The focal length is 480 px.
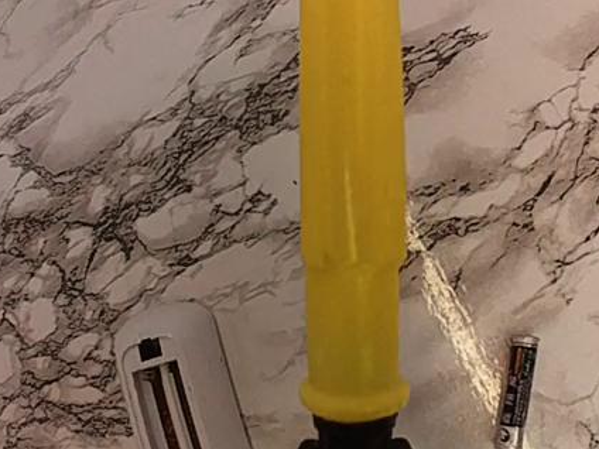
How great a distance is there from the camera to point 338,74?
0.069 m

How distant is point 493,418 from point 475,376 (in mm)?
17

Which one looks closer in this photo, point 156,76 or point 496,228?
point 496,228

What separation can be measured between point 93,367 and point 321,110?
183mm

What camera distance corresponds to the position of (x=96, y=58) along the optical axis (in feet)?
0.845

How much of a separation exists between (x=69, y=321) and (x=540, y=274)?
209mm

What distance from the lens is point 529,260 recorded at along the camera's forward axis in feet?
0.537

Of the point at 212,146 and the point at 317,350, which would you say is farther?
the point at 212,146

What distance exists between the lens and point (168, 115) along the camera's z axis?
228 mm

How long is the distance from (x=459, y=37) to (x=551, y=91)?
1.93 inches

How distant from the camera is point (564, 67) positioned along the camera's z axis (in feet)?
0.592

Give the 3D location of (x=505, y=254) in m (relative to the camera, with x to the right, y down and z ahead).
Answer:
(0.077, 0.012, 0.167)

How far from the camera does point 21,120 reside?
26.3 centimetres

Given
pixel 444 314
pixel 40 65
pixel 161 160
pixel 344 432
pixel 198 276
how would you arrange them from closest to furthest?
pixel 344 432
pixel 444 314
pixel 198 276
pixel 161 160
pixel 40 65

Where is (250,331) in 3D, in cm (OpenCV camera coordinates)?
(-2.0, 4.2, 18.6)

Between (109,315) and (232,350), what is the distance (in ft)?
0.210

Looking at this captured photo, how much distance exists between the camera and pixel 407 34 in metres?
0.205

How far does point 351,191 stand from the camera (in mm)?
69

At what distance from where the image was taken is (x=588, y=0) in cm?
18.6

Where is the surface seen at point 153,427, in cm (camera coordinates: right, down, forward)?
(-5.7, 7.7, 16.8)

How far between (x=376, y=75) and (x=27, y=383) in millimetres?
231

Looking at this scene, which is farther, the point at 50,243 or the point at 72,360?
the point at 50,243

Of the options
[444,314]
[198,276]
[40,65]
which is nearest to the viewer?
[444,314]
